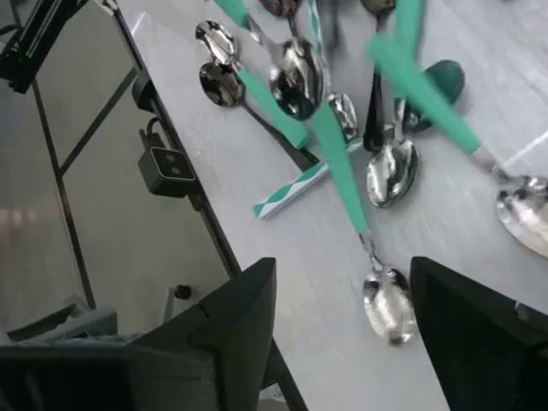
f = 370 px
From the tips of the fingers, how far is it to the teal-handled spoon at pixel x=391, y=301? Distance from the claw tips to the teal-handled spoon at pixel x=391, y=301 is estimated at 0.168 m.
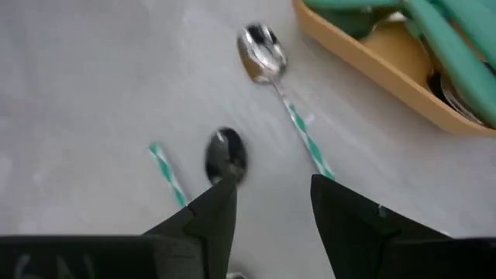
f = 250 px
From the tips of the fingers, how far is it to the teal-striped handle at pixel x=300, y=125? Distance from the claw tips to the teal-striped handle at pixel x=300, y=125 is estimated at 0.113 m.
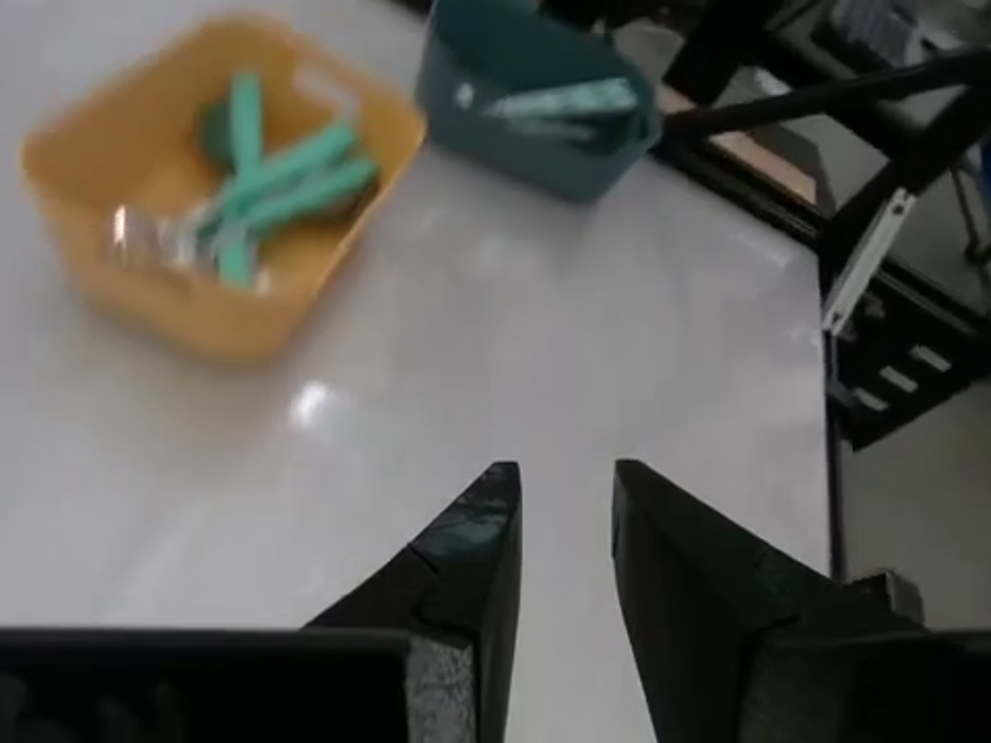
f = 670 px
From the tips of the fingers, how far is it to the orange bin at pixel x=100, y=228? Distance from the claw tips to the orange bin at pixel x=100, y=228 is estimated at 0.269 m.
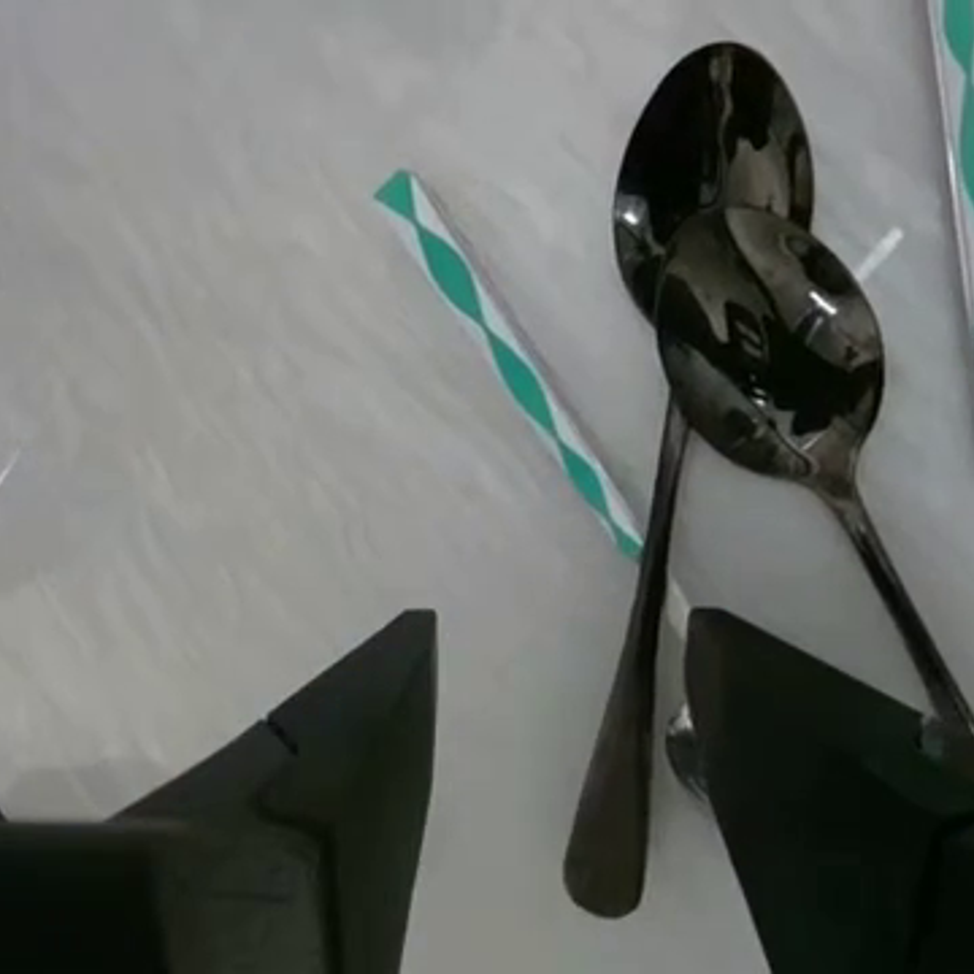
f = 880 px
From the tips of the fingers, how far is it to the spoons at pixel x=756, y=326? Distance from the claw tips to the spoons at pixel x=756, y=326 is estimated at 0.086 m.
